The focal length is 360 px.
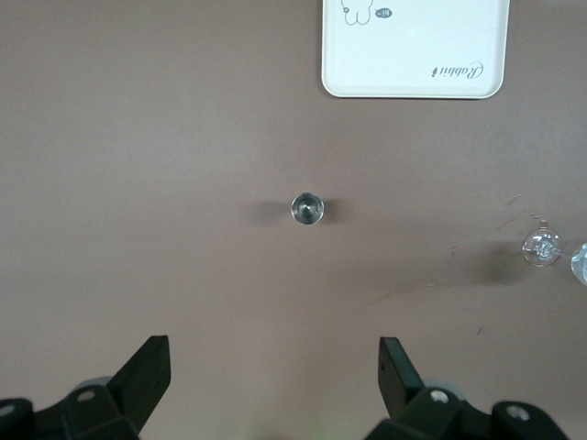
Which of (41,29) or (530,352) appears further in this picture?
(530,352)

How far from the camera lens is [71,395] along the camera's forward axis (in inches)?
4.48

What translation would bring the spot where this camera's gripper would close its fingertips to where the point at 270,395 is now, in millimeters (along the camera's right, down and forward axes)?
(-41, 271, 522)

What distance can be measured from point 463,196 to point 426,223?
0.080 meters

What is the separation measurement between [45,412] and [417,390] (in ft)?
0.390

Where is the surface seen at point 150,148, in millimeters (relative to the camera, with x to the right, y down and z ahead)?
(-259, -135, 630)

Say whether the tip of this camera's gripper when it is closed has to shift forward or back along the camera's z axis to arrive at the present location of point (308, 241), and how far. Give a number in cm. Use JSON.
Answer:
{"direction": "forward", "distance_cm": 48.4}

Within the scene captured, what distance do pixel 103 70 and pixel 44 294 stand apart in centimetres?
42.9

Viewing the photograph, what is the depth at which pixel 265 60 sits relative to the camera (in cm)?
60.9

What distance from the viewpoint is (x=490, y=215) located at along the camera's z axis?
63.8cm

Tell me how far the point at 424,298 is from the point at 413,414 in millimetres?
603

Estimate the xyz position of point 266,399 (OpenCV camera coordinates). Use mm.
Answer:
(-58, 341, 687)

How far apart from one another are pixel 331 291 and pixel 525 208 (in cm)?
38.0

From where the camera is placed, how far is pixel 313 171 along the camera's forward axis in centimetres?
63.3

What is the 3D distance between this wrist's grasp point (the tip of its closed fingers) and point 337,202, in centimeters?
49.2

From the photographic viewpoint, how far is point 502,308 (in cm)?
66.0

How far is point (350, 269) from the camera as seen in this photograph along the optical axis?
0.654 metres

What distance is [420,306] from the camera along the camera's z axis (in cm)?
66.1

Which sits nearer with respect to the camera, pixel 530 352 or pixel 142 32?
pixel 142 32

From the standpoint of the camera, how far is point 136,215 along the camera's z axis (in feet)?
2.118

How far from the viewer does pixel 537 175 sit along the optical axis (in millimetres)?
628

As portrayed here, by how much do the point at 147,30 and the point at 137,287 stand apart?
45.6 cm

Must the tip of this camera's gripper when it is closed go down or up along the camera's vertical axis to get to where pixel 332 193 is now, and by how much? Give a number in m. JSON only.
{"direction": "up", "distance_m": 0.116}

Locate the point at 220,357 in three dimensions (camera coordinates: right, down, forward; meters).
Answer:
(-0.145, 0.255, 0.678)
